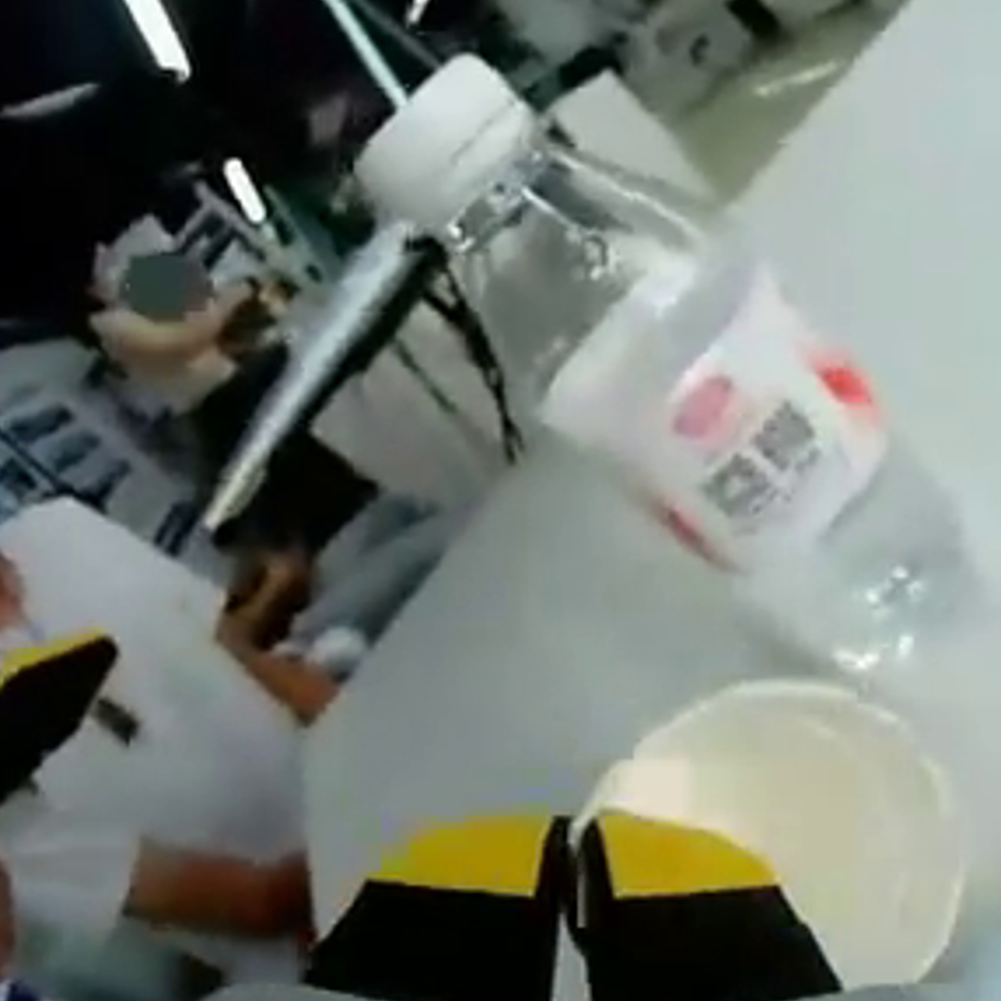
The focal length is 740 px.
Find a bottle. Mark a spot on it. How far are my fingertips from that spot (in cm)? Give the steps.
Where the fingertips would meet: at (618, 757), depth ≈ 12.8 cm
Bottle: at (649, 344), depth ≈ 12.8 cm
Ahead = object depth - fingertip depth = 12.8 - 12.8 = 0.0 cm
Right of the fingertips ≈ 0.5 cm
Down from the fingertips ≈ -7.5 cm
Total distance = sqrt(ahead^2 + right^2 + down^2) = sqrt(0.0^2 + 0.5^2 + (-7.5)^2) = 7.5 cm
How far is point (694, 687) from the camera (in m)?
0.238
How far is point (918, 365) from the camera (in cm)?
25.0
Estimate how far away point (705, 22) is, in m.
3.695
